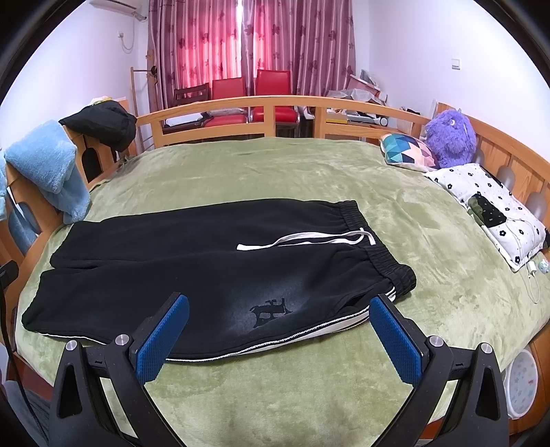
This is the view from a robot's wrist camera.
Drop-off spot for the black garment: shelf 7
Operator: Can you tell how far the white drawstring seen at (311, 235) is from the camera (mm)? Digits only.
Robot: 444
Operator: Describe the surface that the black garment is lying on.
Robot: It is lying on a bed with a soft, light green cover.
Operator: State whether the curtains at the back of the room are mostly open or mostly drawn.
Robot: Mostly drawn
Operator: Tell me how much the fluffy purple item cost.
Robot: I can't tell what it cost from the photo.
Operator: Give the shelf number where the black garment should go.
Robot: The black garment should go on shelf 7.
